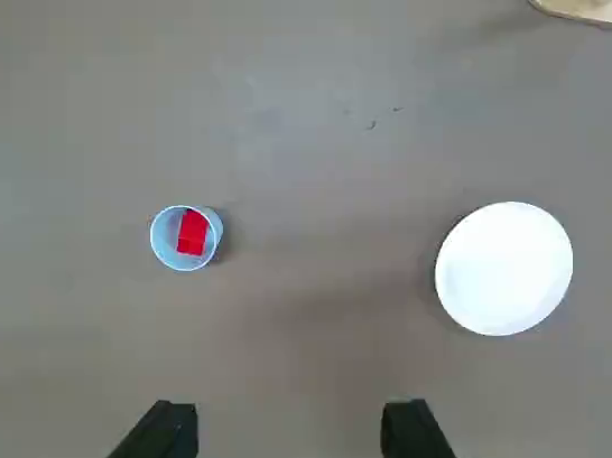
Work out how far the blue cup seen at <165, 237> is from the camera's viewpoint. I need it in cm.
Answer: 52.4 cm
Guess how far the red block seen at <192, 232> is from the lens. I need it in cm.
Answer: 53.4 cm
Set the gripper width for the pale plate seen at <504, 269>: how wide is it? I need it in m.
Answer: 0.184 m
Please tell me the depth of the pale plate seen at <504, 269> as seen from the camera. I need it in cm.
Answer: 58.5 cm
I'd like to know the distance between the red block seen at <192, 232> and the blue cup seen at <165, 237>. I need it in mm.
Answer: 32 mm
